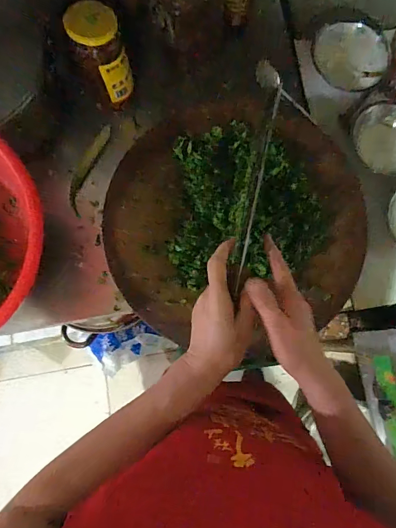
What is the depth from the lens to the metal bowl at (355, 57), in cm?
76.9
